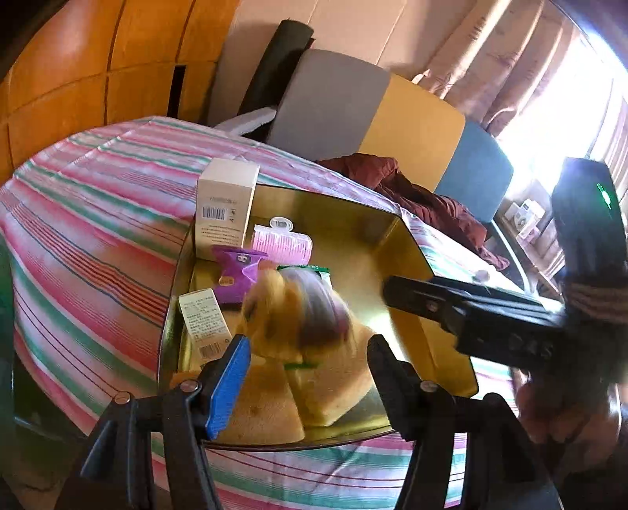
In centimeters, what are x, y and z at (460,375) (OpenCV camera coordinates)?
(16.3, 10.8, 20.6)

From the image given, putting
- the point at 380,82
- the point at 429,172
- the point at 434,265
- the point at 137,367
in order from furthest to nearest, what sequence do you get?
the point at 429,172 → the point at 380,82 → the point at 434,265 → the point at 137,367

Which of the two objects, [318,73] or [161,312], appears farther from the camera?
[318,73]

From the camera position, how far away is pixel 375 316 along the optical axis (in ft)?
0.897

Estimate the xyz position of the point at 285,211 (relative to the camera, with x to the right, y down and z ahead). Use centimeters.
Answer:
(-3.0, -8.4, 31.7)

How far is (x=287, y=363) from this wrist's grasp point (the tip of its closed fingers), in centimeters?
3.2

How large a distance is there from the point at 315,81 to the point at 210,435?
108.3cm

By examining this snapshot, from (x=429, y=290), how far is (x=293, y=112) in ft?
3.250

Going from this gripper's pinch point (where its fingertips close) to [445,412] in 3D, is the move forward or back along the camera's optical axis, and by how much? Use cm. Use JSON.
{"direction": "back", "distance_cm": 7.2}

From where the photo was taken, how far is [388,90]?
2.395 feet

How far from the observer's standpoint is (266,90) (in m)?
0.828

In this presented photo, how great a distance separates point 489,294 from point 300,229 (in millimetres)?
248

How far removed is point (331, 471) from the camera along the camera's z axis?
0.479ft

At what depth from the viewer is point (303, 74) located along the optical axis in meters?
0.740

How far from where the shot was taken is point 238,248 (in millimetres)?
234

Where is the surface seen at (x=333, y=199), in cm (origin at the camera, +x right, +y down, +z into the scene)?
(3.4, -10.0, 31.5)

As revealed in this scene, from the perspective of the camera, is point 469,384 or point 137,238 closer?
point 469,384

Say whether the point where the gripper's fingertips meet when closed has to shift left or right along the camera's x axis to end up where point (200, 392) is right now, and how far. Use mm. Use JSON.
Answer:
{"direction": "left", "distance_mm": 38}

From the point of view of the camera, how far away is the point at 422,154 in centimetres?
83.5

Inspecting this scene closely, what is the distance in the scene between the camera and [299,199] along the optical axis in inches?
12.13

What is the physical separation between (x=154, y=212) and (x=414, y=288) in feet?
1.022

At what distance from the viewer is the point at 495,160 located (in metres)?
0.782

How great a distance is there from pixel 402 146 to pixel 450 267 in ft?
2.198

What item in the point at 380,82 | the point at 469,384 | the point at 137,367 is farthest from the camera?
the point at 380,82

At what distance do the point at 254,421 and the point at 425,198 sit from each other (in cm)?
67.0

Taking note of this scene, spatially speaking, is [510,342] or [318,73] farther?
[318,73]

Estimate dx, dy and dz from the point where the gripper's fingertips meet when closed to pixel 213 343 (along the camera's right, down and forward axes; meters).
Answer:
(-0.068, 0.015, 0.028)
